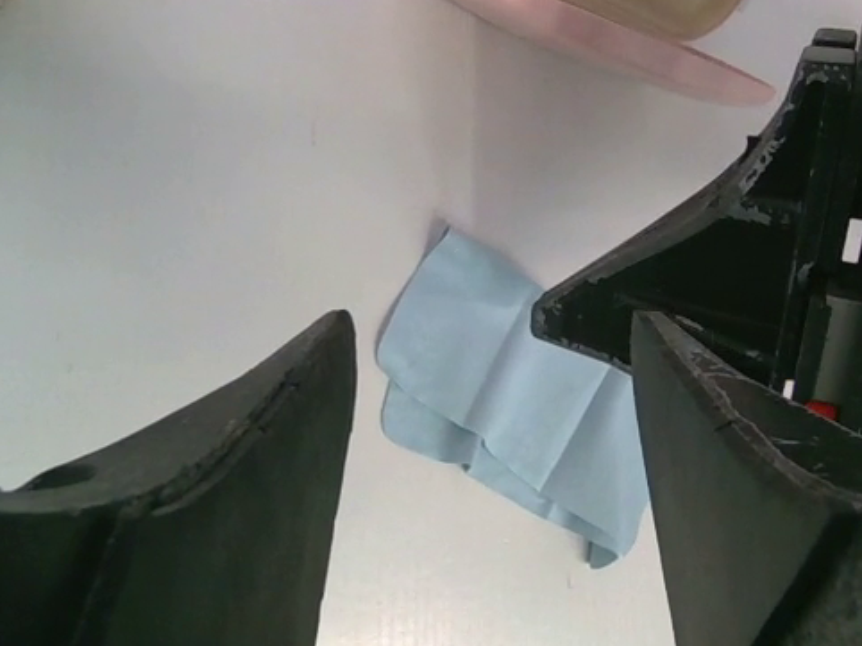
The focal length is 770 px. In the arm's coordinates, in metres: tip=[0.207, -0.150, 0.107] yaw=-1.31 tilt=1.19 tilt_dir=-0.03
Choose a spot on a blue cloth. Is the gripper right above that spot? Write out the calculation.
Blue cloth: pixel (505, 405)
Going straight down, the gripper lands at: (296, 359)
Error right in the picture ≈ 0.077 m
Error up in the picture ≈ -0.014 m
Picture right, in the arm's axes = (cos(yaw), sin(yaw)) = (cos(-1.31), sin(-1.31)) = (0.258, -0.966)
Picture up, in the arm's axes = (-sin(yaw), cos(yaw)) = (0.966, 0.258)
Move = error right × picture right + error up × picture up = 0.077 × (0.258, -0.966) + (-0.014) × (0.966, 0.258) = (0.006, -0.078) m
Goal = tip + move = (0.207, -0.150) + (0.006, -0.078) = (0.213, -0.228) m
Distance to move = √(0.006² + (-0.078)²) = 0.078 m
Lined up (within 0.02 m)? 0.078 ≥ 0.02, so no
